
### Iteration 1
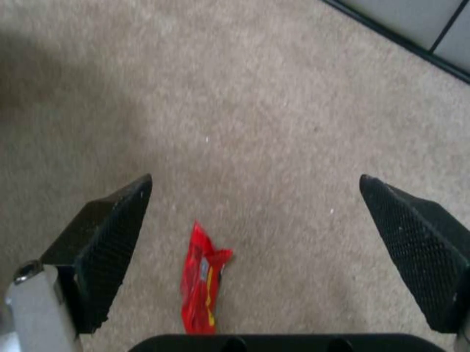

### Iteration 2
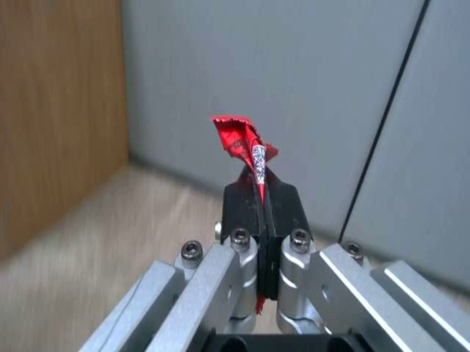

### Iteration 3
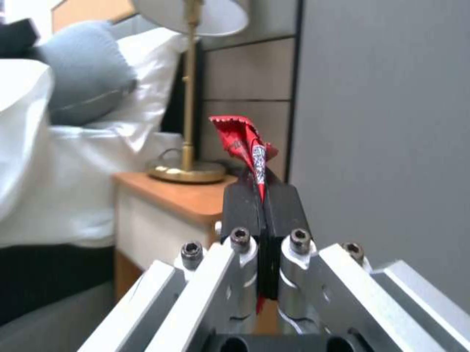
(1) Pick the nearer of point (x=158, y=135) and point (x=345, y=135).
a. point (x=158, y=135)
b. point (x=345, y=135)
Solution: b
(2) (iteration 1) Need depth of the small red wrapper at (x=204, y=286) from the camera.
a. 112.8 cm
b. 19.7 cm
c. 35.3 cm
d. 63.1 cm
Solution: b
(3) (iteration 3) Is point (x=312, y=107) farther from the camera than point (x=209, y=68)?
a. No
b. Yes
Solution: a
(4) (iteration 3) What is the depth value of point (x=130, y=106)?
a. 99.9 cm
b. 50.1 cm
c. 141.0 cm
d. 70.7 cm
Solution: d
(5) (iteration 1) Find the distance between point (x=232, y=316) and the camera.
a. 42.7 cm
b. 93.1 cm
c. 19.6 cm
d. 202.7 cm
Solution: c
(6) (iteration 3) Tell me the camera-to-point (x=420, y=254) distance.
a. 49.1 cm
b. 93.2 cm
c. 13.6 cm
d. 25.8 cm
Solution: a
